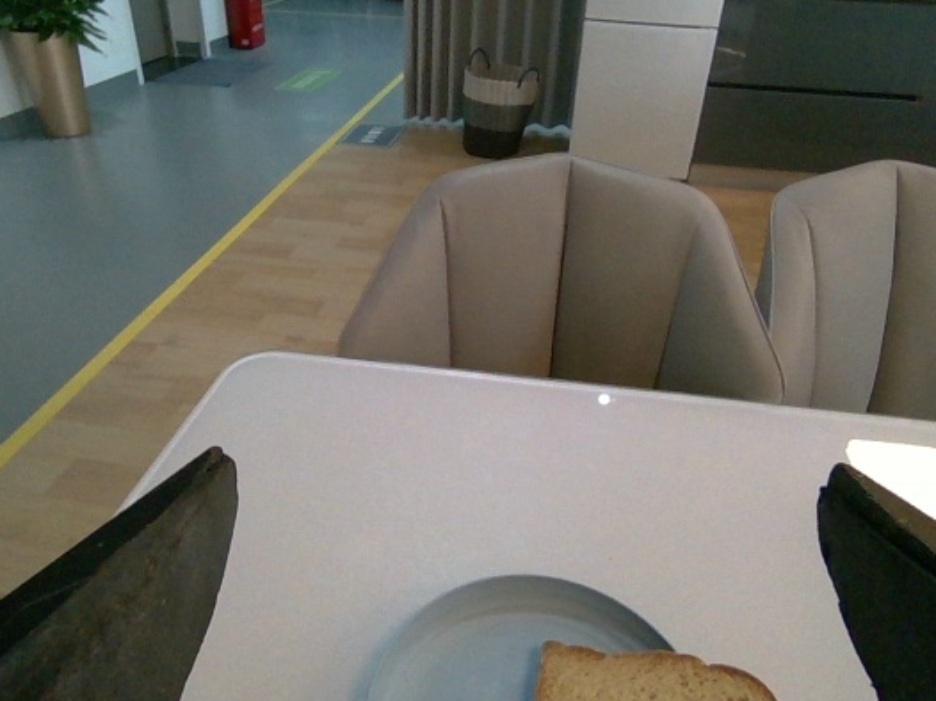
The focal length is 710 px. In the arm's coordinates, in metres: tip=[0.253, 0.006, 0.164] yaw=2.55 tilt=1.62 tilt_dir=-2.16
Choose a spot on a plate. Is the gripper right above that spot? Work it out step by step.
Plate: pixel (461, 668)
Spot straight below the gripper: below the image
Offset right in the image ≈ 0.003 m
Offset up in the image ≈ 0.212 m
Image right, in the arm's axes = (cos(yaw), sin(yaw)) = (cos(2.55), sin(2.55)) = (-0.830, 0.558)
Image up, in the arm's axes = (-sin(yaw), cos(yaw)) = (-0.558, -0.830)
Move = offset right × image right + offset up × image up = 0.003 × (-0.830, 0.558) + 0.212 × (-0.558, -0.830) = (-0.121, -0.174) m
Target = tip + move = (0.253, 0.006) + (-0.121, -0.174) = (0.132, -0.168) m
Distance to move = √((-0.121)² + (-0.174)²) = 0.212 m
Lined up (within 0.02 m)? 0.212 ≥ 0.02, so no
